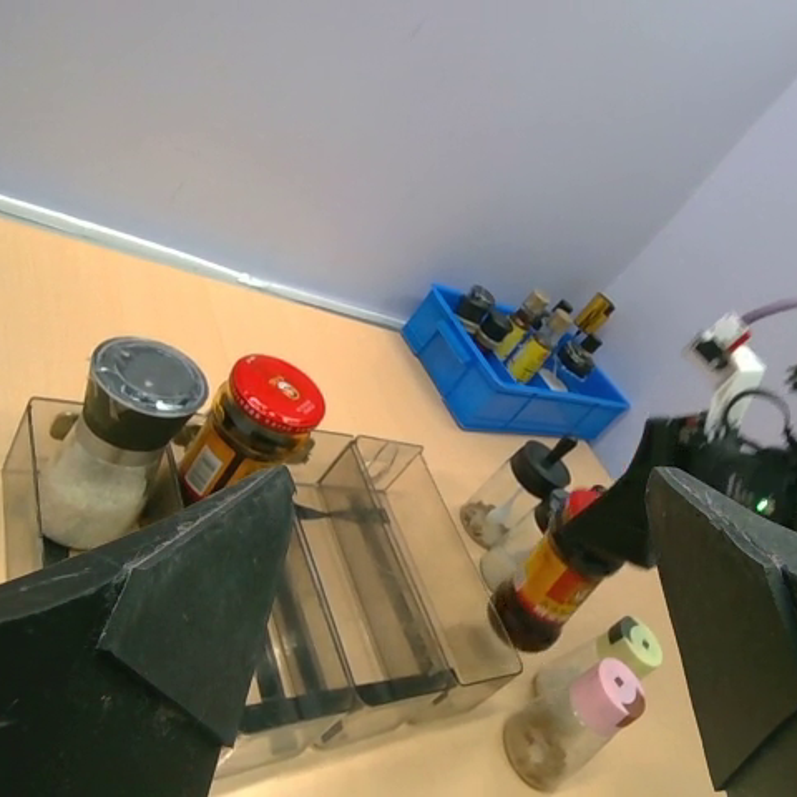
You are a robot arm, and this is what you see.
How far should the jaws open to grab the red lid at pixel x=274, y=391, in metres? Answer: 0.061 m
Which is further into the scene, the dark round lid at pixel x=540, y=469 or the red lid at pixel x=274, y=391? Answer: The dark round lid
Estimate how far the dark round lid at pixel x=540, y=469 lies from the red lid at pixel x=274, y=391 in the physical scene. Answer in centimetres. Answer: 30.0 cm
